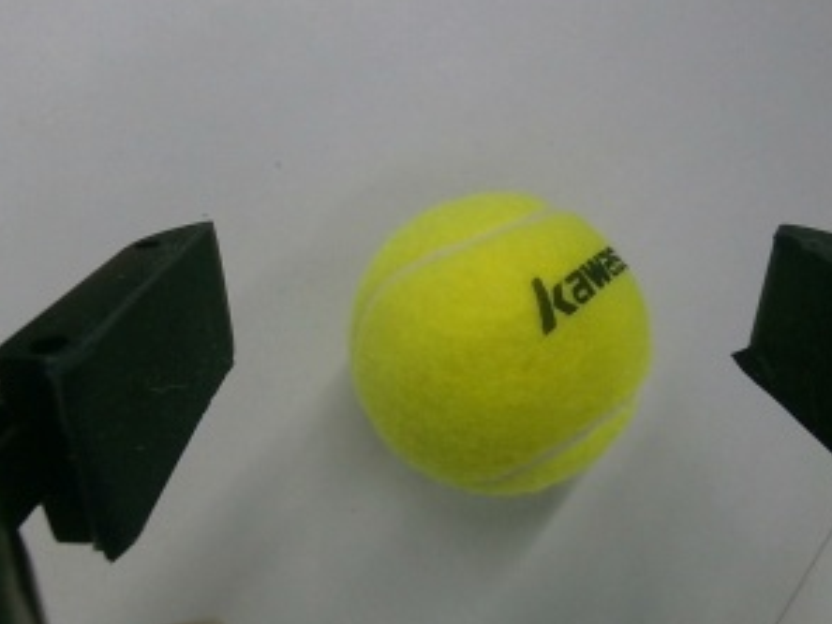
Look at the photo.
[INFO] the tennis ball width (real) (centimetres): 6
[INFO] distance camera to the tennis ball (centimetres): 11
